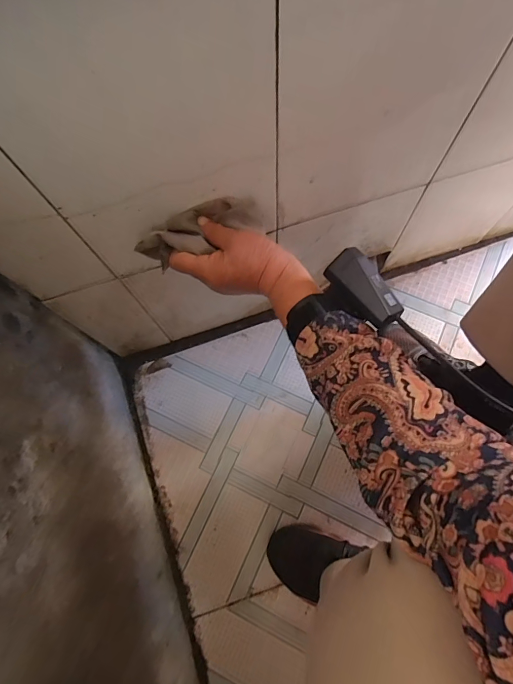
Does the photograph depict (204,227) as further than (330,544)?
No

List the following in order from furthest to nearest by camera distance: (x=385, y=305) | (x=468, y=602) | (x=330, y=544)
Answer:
1. (x=330, y=544)
2. (x=385, y=305)
3. (x=468, y=602)

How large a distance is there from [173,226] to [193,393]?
0.355 m

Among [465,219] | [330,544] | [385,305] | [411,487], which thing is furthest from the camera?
[465,219]

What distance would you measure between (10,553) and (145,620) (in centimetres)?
26.0

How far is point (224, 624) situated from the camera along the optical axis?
0.556 meters

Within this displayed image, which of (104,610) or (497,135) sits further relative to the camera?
(497,135)

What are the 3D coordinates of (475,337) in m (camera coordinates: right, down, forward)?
(0.278, -0.005, 0.478)

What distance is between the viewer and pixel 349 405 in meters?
0.275

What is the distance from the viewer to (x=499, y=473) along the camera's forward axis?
19.8cm

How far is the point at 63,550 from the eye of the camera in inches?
13.31

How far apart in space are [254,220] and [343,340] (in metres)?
0.169

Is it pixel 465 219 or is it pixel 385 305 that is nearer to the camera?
pixel 385 305

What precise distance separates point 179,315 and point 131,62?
39.4 cm

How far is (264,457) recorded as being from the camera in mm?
618

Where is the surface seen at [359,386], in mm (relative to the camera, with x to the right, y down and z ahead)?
(75, 33, 274)

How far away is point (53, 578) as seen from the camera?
31.4cm

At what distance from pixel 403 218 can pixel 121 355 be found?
0.506 meters

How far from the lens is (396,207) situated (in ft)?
1.647

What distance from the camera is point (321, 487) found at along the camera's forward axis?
601mm

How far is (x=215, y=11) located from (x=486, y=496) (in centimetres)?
30.4

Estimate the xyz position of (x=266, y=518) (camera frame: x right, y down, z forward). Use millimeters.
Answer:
(16, 279, 597)

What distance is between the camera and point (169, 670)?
45.8 cm
